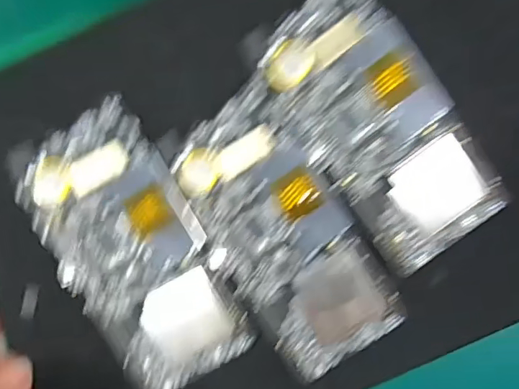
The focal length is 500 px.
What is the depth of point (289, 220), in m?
0.269
